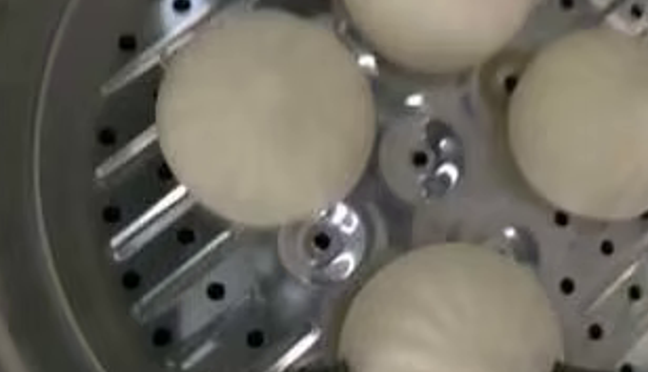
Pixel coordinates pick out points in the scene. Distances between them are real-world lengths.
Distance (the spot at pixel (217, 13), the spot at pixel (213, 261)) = 9.9 centimetres
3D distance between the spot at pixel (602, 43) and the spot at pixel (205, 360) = 19.6 centimetres
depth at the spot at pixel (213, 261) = 27.2 centimetres
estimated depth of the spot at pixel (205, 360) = 26.6 centimetres
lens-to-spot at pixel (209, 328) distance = 26.8 centimetres
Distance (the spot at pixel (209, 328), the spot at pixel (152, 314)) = 2.1 centimetres
